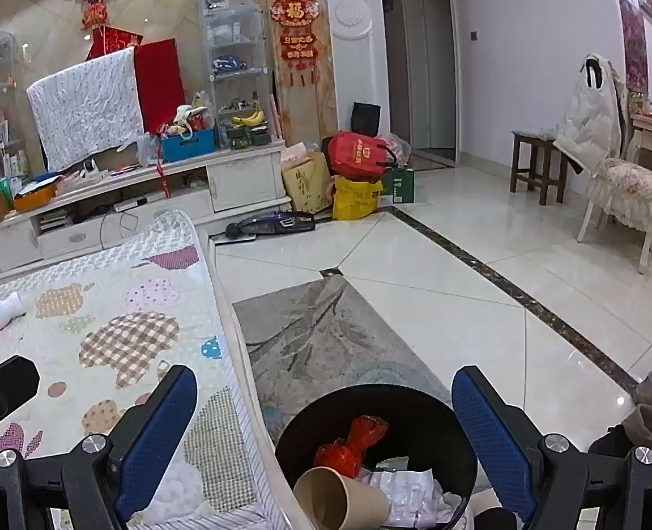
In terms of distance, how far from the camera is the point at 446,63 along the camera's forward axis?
125.64 inches

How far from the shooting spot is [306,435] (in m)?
0.359

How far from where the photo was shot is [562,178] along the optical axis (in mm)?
2060

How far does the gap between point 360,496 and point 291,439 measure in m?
0.099

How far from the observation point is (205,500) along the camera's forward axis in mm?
191

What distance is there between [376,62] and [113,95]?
1742 mm

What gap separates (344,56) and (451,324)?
1.872 metres

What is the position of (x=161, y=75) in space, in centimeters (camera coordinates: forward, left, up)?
(169.2, 96.6, 113.6)

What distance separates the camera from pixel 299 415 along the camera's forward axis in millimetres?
351

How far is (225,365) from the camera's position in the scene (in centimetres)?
32.0

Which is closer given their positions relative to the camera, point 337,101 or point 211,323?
point 211,323

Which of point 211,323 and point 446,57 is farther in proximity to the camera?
point 446,57

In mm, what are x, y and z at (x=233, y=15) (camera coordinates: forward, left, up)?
(1600, 527, 1455)

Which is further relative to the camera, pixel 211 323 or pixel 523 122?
pixel 523 122

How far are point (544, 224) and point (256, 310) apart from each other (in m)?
1.724

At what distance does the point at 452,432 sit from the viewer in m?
0.335

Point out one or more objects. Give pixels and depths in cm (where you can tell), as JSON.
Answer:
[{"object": "brown paper cup", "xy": [339, 500]}, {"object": "crumpled red wrapper", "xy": [350, 446], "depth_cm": 38.1}, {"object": "black trash bin", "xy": [452, 418]}]

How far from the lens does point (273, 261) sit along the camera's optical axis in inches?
63.10
